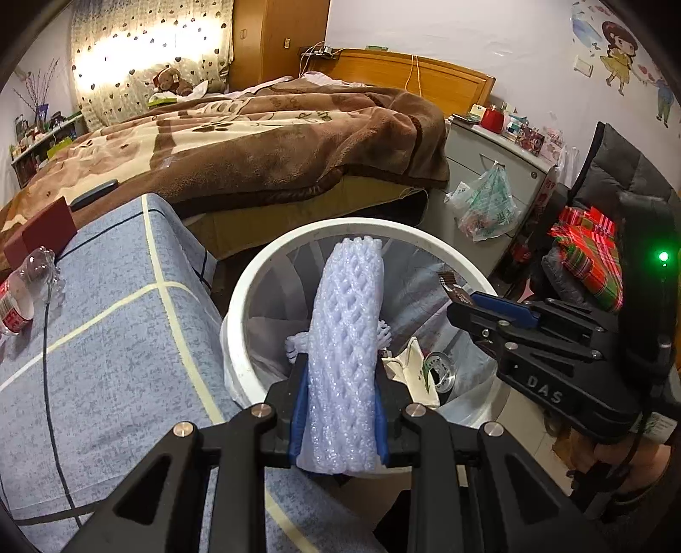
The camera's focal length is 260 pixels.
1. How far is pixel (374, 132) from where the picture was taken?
The estimated depth of pixel (374, 132) from the camera is 63.5 centimetres.
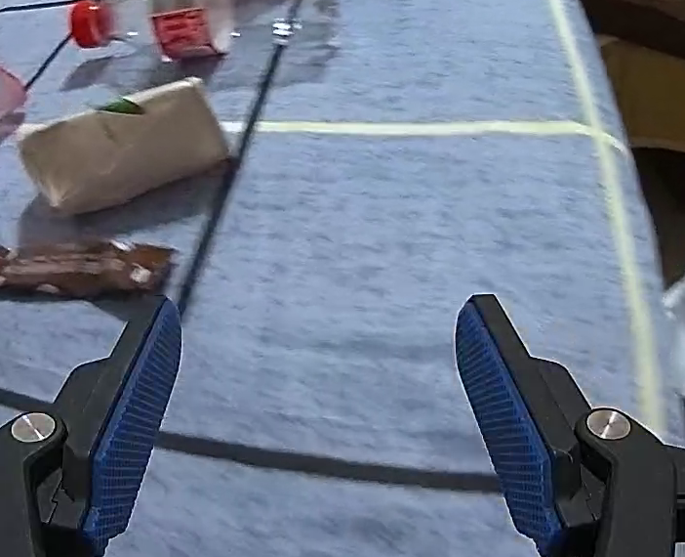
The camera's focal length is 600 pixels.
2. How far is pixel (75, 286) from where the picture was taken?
The estimated depth of pixel (75, 286) from the camera is 21.6 centimetres.
